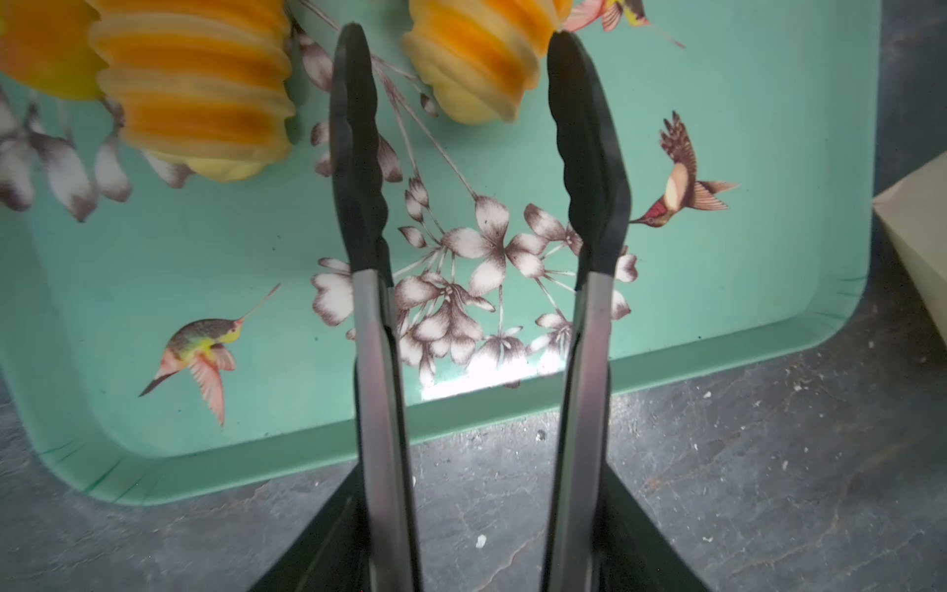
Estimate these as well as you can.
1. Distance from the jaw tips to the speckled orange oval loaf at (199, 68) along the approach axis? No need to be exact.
3 inches
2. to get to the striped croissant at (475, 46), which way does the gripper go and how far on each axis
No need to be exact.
left 0 inches, then up 4 inches, then forward 4 inches
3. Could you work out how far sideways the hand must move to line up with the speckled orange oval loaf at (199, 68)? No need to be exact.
left 4 inches
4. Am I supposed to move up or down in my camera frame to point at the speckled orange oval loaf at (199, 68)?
up
